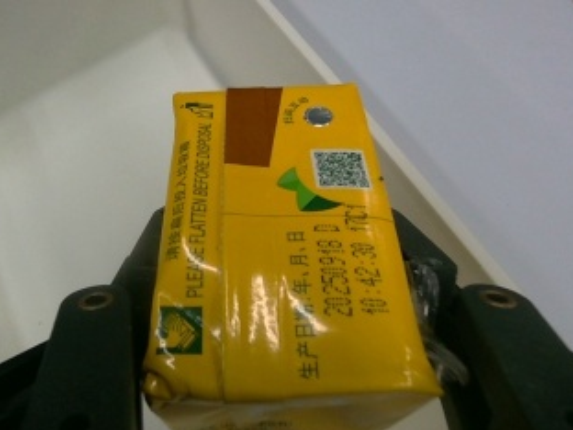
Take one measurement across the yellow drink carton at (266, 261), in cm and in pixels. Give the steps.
True size ≈ 4.4 cm
Edges: (160, 261), (401, 261)
Apparent size = 401 - 160 = 241 px
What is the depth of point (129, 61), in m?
0.27
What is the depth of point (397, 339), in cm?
6.5
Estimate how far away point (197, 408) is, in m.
0.07
